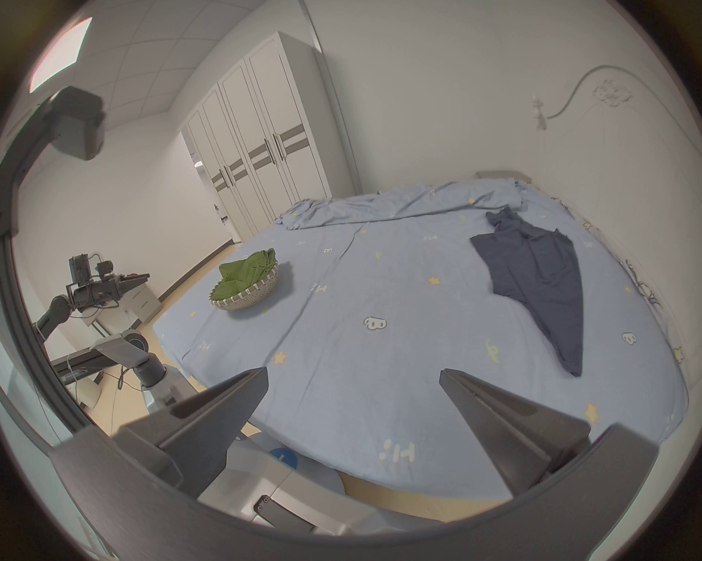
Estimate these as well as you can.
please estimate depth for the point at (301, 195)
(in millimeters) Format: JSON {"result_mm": 1605}
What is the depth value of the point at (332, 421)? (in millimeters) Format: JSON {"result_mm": 266}
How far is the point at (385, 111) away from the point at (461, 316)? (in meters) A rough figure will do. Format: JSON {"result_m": 1.83}
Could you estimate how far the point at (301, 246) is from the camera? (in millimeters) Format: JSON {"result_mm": 895}
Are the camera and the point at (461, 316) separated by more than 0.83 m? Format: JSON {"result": false}
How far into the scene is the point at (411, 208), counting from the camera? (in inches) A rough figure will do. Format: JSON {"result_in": 33}
